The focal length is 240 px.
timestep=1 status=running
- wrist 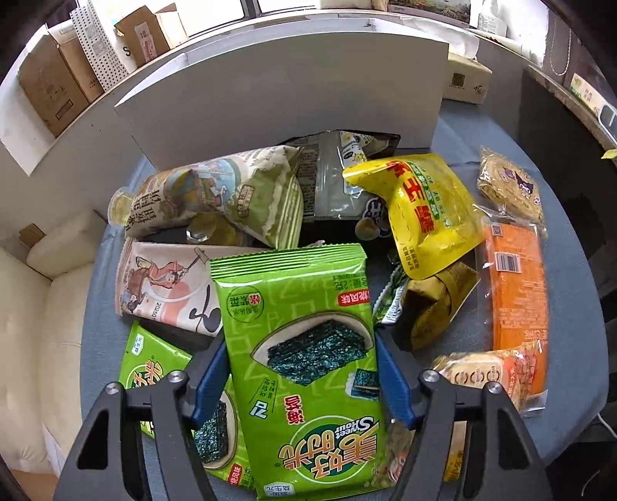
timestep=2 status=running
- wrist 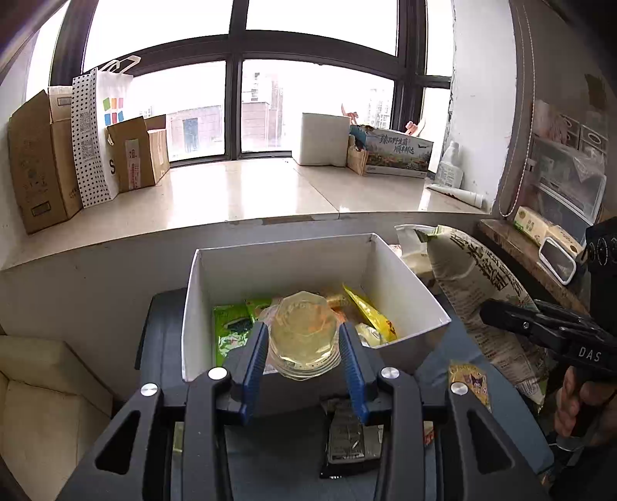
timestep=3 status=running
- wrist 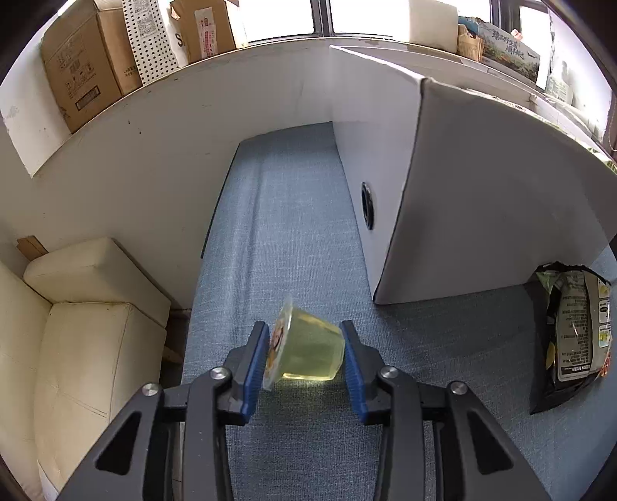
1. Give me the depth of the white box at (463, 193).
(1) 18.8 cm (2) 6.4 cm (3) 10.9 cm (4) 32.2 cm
2
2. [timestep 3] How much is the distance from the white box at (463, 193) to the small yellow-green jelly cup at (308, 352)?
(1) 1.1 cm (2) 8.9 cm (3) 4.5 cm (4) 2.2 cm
2
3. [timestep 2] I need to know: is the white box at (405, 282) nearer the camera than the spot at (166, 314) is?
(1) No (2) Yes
2
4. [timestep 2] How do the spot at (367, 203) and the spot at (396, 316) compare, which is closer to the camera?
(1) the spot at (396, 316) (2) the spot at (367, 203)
1
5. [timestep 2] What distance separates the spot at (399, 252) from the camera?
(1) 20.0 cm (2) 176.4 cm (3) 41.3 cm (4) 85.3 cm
3
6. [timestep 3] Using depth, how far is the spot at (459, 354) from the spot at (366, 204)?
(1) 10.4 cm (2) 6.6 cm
1
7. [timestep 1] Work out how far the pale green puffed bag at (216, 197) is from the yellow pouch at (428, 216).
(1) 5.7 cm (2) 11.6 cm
2
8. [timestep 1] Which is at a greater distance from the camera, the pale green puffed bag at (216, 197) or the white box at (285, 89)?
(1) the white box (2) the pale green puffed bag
1
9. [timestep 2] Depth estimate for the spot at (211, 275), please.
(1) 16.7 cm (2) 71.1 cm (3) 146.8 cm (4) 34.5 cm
4
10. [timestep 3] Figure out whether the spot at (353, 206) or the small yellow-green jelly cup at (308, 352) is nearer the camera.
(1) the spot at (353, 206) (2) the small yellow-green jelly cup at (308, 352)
2
